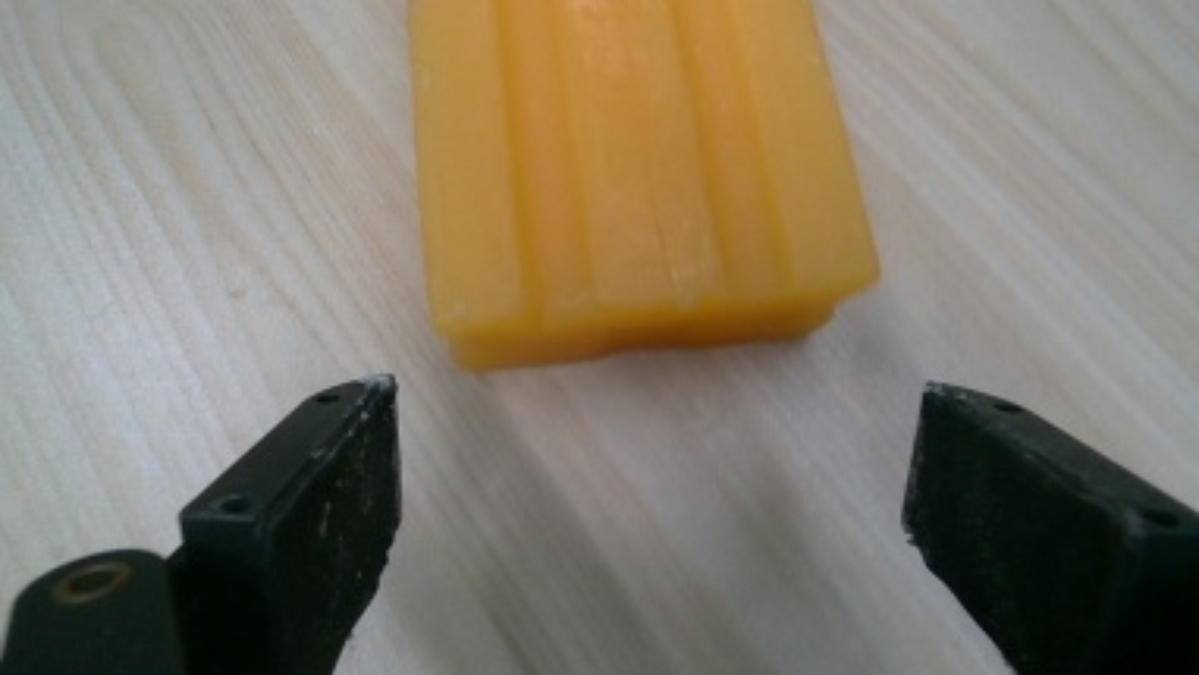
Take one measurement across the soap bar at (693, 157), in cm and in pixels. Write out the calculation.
True size ≈ 6.9 cm
Edges: (417, 181), (846, 145)
Apparent size = √((846 - 417)² + (181 - 145)²) = 431 px
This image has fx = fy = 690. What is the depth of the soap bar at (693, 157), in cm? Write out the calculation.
Depth = focal length · true size / apparent size = 690 · 6.9 / 431 = 11.0 cm
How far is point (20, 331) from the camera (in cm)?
13.1
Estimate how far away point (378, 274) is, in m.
0.14
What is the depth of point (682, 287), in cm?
10.4
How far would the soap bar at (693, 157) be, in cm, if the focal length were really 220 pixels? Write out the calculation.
Depth = focal length · true size / apparent size = 220 · 6.9 / 431 = 3.5 cm
